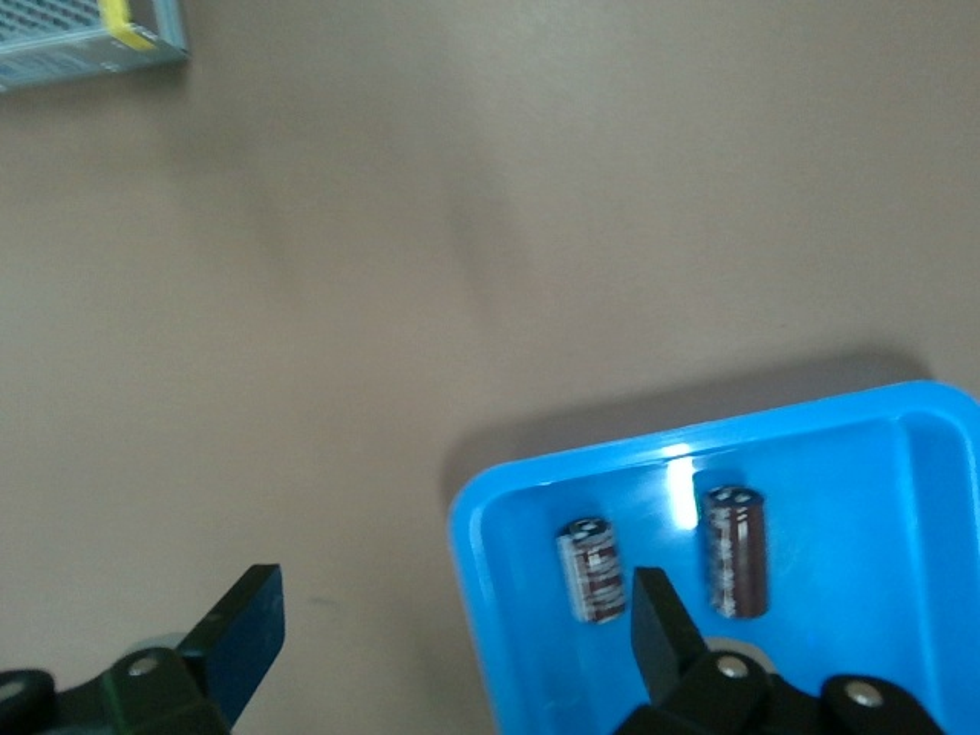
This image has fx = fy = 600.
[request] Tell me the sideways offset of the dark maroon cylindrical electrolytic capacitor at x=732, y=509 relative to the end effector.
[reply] 12.7 centimeters right
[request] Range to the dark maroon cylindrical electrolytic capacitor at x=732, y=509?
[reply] 29.0 centimeters
